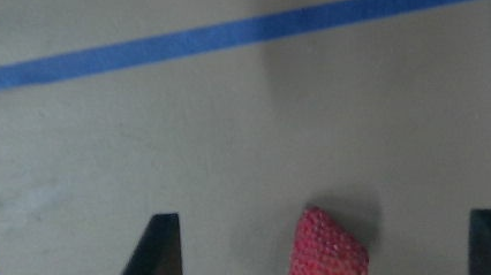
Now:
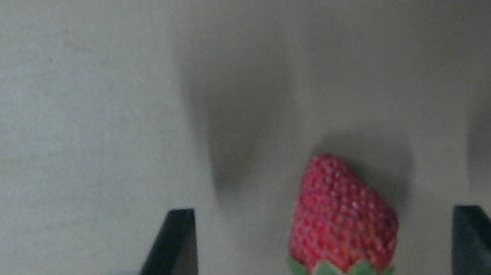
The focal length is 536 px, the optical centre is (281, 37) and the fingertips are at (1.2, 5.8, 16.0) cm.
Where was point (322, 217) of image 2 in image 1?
[312, 257]
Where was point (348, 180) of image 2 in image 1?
[331, 228]
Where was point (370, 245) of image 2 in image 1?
out of view
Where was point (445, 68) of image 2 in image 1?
[402, 140]
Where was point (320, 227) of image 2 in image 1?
[311, 264]
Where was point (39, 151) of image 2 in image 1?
[100, 212]
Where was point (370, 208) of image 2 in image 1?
[347, 249]
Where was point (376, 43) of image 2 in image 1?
[349, 124]
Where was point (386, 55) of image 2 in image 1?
[357, 132]
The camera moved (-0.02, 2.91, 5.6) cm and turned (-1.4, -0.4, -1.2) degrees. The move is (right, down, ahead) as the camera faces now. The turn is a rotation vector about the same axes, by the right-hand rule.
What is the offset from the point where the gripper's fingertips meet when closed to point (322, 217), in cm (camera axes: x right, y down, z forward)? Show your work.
Match in image 1: (312, 257)
Lens distortion: small
Corrected for the turn = (312, 257) rotated by (1.4, 0.4, 1.2) degrees = (311, 243)
Disparity in y = 243 − 217 = 26 px
Pixels from centre = 243 − 37 = 206 px
Depth = (focal length × move down − pixels from centre × move ahead) / disparity = (536 × 2.91 − 206 × 5.6) / 26 = (1559.76 − 1153.6) / 26 = 406.16 / 26 = 15.6 cm
Right of the camera = (x − centre x) × depth / focal length = (322 − 281) × 15.6 / 536 = 1.2 cm
Down from the camera = (y − centre y) × depth / focal length = (217 − 37) × 15.6 / 536 = 5.2 cm
From the fingertips = (right, down, depth) − fingertips = (1.2, 5.2, 15.6) − (1.2, 5.8, 16.0) = (0.0, -0.6, -0.4) cm
Between the fingers? yes
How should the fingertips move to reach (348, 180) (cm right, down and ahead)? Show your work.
Match in image 1: (331, 228)
Lens distortion: small
Corrected for the turn = (331, 228) rotated by (1.4, 0.4, 1.2) degrees = (330, 215)
Disparity in y = 215 − 180 = 35 px
Pixels from centre = 215 − 37 = 178 px
Depth = (focal length × move down − pixels from centre × move ahead) / disparity = (536 × 2.91 − 178 × 5.6) / 35 = (1559.76 − 996.8) / 35 = 562.96 / 35 = 16.1 cm
Right of the camera = (x − centre x) × depth / focal length = (348 − 281) × 16.1 / 536 = 2.0 cm
Down from the camera = (y − centre y) × depth / focal length = (180 − 37) × 16.1 / 536 = 4.3 cm
From the fingertips = (right, down, depth) − fingertips = (2.0, 4.3, 16.1) − (1.2, 5.8, 16.0) = (0.8, -1.5, 0.1) cm
Between the fingers? maybe
